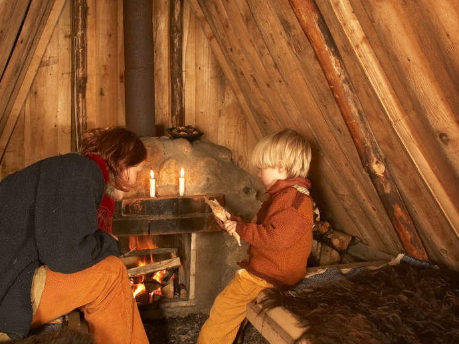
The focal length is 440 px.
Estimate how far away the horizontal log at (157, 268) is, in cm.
294.2
